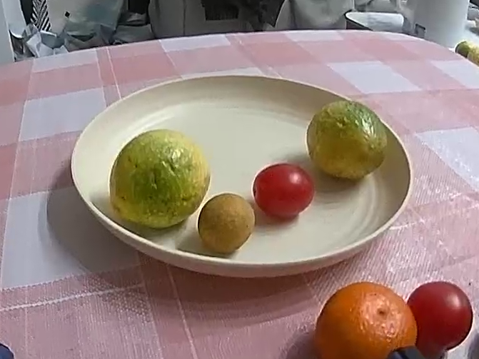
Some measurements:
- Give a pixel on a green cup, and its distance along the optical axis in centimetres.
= Not in frame.
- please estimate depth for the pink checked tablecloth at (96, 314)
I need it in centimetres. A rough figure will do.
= 19
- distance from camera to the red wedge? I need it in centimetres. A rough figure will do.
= No red wedge visible.
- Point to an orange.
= (365, 330)
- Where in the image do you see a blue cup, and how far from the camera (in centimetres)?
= No blue cup in this image.
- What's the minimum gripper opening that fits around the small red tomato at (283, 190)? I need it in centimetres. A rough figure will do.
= 3
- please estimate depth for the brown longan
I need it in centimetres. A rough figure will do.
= 20
